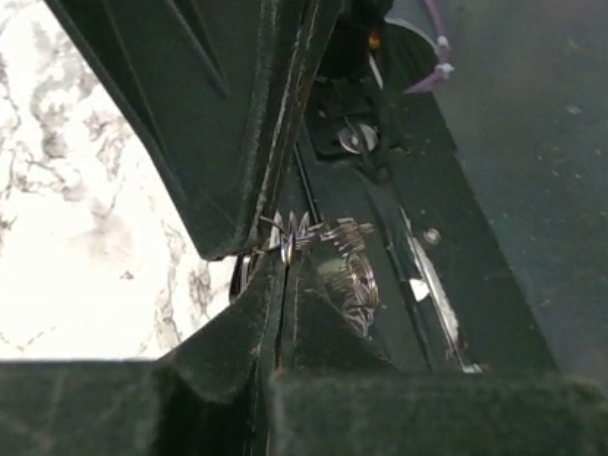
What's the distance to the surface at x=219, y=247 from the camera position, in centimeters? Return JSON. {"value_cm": 12.6}
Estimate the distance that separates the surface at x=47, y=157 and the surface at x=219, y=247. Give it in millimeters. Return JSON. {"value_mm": 353}
